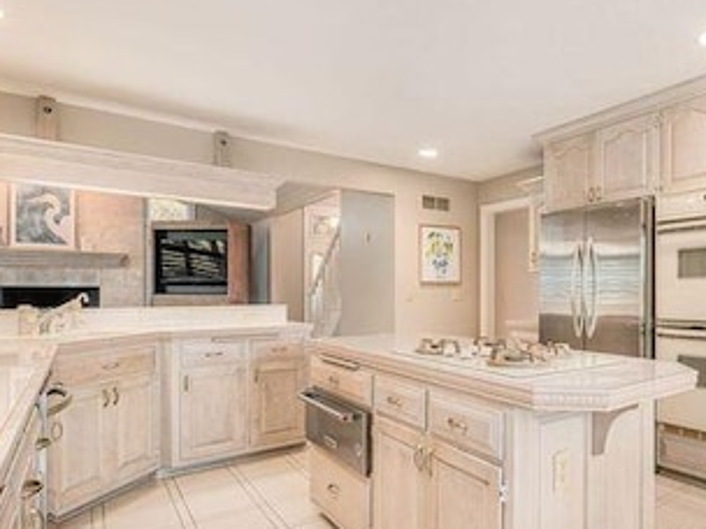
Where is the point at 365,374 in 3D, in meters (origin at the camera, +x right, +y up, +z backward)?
(0.09, -0.47, -2.21)

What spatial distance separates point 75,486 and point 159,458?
619 mm

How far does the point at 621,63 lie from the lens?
2.77 m

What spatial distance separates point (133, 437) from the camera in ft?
11.5

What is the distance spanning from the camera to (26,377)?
6.60 feet

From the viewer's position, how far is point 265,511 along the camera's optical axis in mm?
3006

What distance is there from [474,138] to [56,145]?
2.82 m

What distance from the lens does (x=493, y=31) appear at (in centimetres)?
262

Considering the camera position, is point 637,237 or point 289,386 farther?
point 289,386

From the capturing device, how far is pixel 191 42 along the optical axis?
10.2 ft

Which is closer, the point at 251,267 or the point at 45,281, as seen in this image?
the point at 45,281

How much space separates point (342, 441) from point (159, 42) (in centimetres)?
227

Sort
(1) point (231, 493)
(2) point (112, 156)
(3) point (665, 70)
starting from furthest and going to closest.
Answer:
(2) point (112, 156) > (1) point (231, 493) > (3) point (665, 70)

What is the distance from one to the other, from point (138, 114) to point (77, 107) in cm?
34

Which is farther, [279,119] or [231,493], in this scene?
[279,119]

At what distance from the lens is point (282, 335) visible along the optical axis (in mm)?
4036

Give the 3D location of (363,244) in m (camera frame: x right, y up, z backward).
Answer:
(0.18, 0.17, -5.08)

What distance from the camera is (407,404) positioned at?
1.92 meters

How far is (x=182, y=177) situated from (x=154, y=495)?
2.09m

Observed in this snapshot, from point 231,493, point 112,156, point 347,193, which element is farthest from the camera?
point 347,193

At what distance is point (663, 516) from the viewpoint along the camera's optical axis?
239 cm

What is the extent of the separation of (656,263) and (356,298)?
8.88 feet

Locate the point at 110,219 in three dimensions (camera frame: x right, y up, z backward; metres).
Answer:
(-1.48, 0.27, -4.03)
